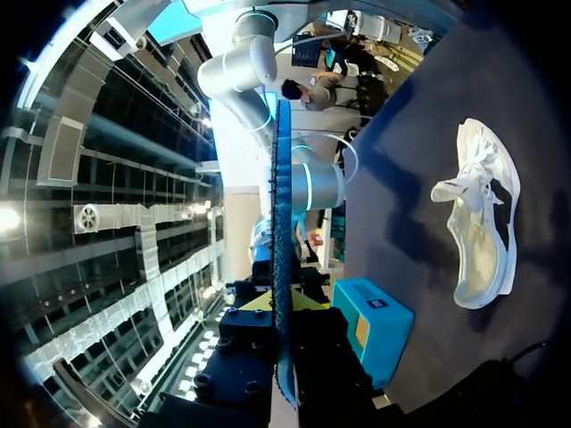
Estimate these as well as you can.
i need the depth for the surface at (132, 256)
Roughly 383.6 cm from the viewpoint.

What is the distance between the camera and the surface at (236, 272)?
Maybe 259.8 cm.

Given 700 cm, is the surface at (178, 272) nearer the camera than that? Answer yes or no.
yes

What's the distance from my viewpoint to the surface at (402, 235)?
That's 47.0 cm.

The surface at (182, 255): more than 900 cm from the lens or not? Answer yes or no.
no

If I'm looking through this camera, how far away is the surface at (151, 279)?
Looks like 411.1 cm.

